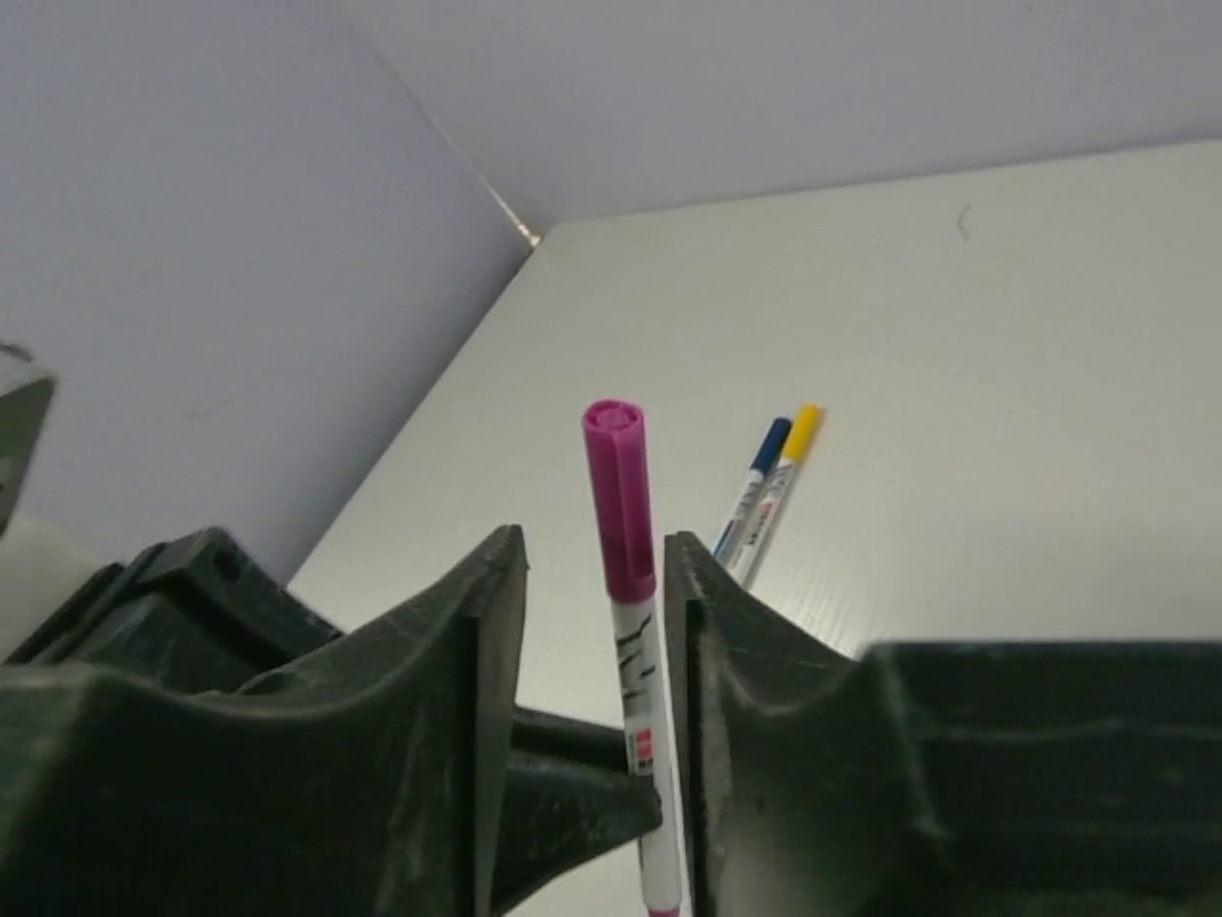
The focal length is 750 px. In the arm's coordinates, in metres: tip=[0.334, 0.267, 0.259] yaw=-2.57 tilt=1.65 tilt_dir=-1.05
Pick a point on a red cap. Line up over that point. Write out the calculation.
Red cap: pixel (613, 425)
Going straight down, the gripper lands at: (610, 537)
Offset right in the image ≈ 0.010 m
Offset up in the image ≈ 0.012 m
Image right, in the arm's axes = (cos(yaw), sin(yaw)) = (cos(-2.57), sin(-2.57)) = (-0.841, -0.541)
Image up, in the arm's axes = (-sin(yaw), cos(yaw)) = (0.541, -0.841)
Move = offset right · image right + offset up · image up = 0.010 · (-0.841, -0.541) + 0.012 · (0.541, -0.841) = (-0.002, -0.016) m
Goal = tip + move = (0.334, 0.267) + (-0.002, -0.016) = (0.332, 0.251) m
Distance to move = √((-0.002)² + (-0.016)²) = 0.016 m
Lined up to begin with (within 0.02 m)? 0.016 < 0.02, so yes
